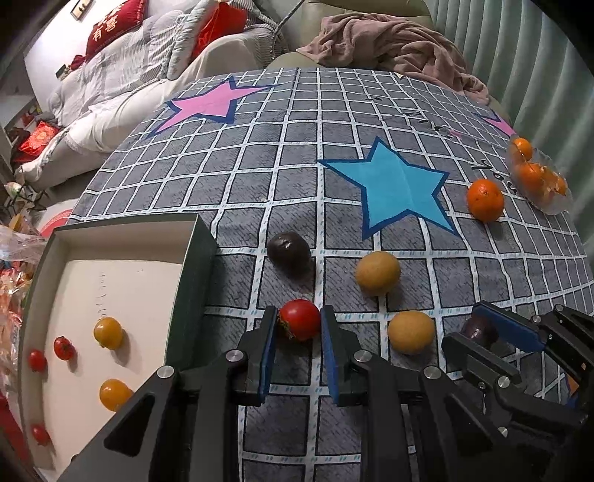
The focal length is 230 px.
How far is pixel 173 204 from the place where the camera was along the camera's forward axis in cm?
18.2

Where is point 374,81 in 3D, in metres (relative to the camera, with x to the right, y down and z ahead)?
(0.145, -0.333, 0.334)

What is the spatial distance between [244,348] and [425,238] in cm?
14.1

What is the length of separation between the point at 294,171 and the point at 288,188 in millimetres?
22

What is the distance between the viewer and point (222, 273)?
0.14 m

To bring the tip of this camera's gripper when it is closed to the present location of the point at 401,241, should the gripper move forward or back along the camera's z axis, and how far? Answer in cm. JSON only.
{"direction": "forward", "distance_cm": 2.0}

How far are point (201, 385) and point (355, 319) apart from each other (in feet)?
0.30

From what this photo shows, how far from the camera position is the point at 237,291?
139 millimetres

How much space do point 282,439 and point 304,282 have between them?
9.6cm

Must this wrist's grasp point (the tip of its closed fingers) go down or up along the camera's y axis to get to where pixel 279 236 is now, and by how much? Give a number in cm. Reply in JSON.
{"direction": "up", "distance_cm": 4.5}

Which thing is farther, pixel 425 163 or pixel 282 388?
pixel 425 163

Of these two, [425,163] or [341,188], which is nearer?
[341,188]

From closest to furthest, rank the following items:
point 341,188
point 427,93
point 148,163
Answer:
point 341,188, point 148,163, point 427,93

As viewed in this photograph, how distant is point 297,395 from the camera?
0.11 meters

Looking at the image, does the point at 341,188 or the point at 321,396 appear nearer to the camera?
the point at 321,396

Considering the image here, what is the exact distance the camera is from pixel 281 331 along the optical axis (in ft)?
0.39

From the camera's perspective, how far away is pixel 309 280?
14.2 cm

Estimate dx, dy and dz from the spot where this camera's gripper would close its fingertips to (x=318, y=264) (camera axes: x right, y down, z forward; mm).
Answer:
(13, -28, 16)

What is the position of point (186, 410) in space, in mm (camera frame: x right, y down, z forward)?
(-41, 58, 62)

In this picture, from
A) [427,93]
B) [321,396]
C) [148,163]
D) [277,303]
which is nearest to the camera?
[321,396]

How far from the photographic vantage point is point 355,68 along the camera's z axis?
1.976 feet

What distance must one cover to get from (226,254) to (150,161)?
0.626ft

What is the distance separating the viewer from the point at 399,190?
0.581 ft

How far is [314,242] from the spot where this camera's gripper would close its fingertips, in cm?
5.0

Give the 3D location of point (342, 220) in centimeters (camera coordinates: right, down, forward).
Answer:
(3.1, -2.3, 16.0)

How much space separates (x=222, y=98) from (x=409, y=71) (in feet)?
2.22

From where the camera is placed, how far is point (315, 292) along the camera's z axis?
0.14m
